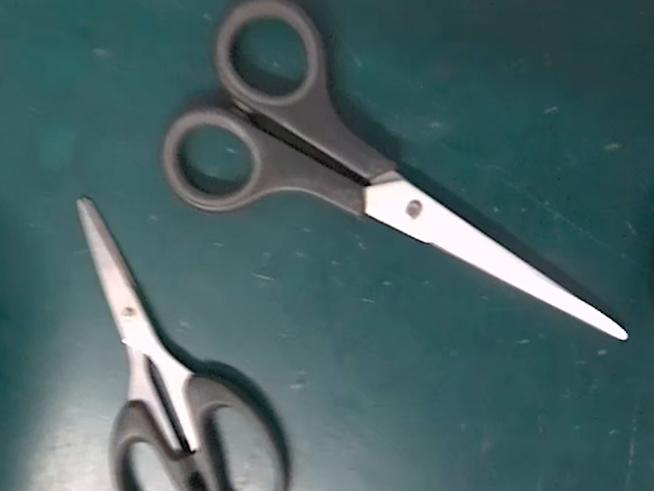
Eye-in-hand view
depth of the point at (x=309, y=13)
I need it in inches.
8.4 in

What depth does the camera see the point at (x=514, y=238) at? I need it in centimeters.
21.9 cm

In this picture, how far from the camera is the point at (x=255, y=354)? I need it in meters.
0.220 m

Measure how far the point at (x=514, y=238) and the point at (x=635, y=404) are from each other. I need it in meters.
0.052 m

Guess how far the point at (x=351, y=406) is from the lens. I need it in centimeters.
22.1 cm

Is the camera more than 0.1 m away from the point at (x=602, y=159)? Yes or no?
Yes

